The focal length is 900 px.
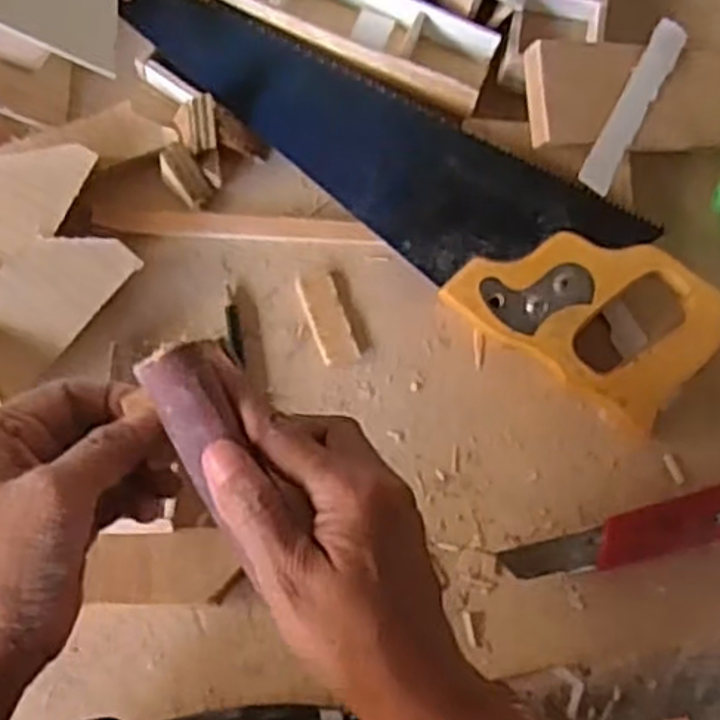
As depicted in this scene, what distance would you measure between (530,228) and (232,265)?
17.4 centimetres

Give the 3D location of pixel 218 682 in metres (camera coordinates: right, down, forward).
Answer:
(-0.071, 0.162, 0.444)

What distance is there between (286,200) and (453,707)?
33.4cm

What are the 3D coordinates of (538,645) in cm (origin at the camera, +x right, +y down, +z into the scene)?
(9.6, 15.3, 48.1)

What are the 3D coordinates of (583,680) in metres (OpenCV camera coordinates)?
(0.319, 0.459, 1.285)

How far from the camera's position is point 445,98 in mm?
545

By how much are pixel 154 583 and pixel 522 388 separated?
0.764ft

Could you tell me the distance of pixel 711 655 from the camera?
1.340 m

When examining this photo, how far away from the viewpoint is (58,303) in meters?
0.471

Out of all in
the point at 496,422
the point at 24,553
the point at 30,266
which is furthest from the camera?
the point at 496,422

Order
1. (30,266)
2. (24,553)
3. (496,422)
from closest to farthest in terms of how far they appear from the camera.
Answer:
(24,553), (30,266), (496,422)

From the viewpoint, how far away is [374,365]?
20.18 inches

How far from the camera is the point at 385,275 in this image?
530mm

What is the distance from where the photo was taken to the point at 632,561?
1.604ft

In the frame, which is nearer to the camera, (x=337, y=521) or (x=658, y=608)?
(x=337, y=521)

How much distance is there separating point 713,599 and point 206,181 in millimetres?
371

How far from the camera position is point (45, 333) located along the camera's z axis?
0.467 metres

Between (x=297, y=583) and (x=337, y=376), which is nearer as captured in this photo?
(x=297, y=583)

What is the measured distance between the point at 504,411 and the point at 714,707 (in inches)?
40.44

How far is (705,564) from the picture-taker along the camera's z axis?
1.620 feet

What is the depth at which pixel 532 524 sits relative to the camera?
499mm

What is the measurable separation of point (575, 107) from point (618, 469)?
8.36 inches

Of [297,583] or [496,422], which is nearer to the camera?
[297,583]
